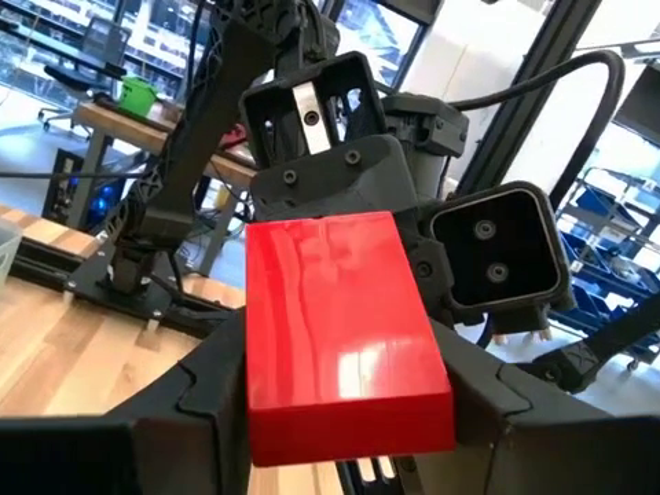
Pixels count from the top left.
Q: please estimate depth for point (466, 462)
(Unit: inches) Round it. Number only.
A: 3
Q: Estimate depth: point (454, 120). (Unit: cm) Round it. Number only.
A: 26
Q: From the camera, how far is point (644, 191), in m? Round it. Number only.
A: 4.48
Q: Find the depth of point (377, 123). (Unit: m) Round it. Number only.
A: 0.19
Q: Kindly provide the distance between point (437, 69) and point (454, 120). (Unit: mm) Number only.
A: 3994
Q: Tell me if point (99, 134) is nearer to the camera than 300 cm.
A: Yep
